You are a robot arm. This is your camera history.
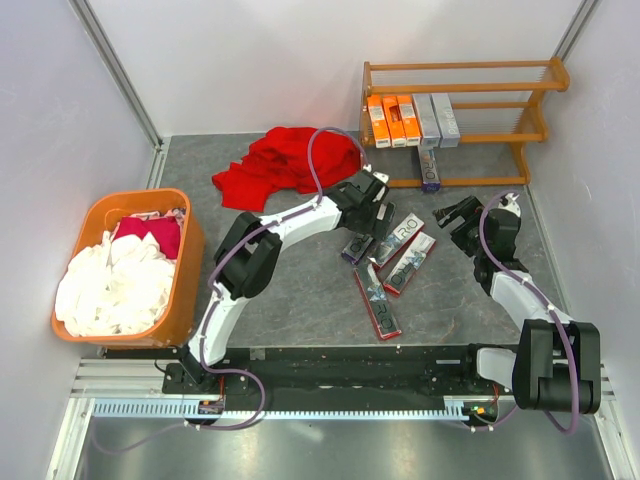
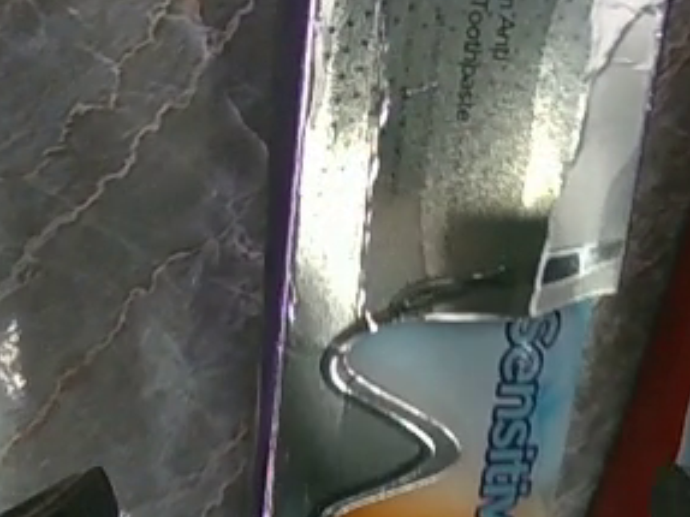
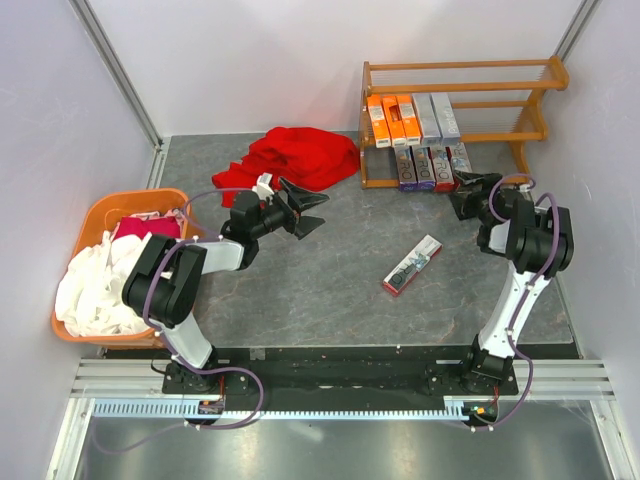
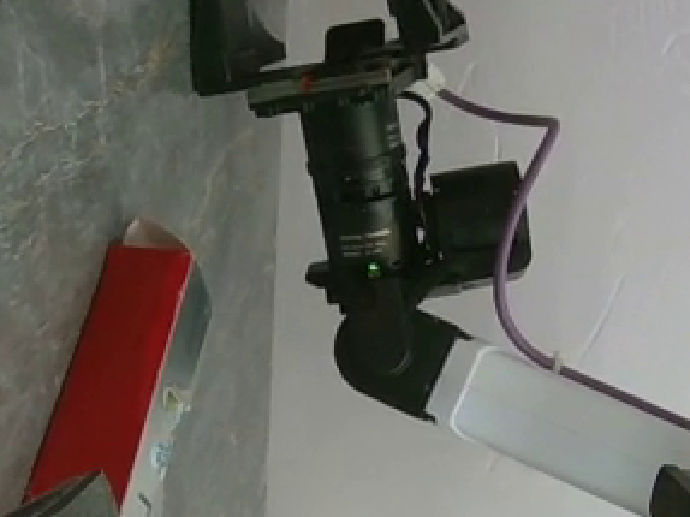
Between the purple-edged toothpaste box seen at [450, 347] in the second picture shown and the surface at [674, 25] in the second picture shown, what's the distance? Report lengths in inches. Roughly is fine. 3
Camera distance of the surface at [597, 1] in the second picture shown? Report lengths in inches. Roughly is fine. 5
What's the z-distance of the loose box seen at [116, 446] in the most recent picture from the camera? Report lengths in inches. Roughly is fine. 15
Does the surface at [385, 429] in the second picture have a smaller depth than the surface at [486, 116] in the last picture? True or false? true
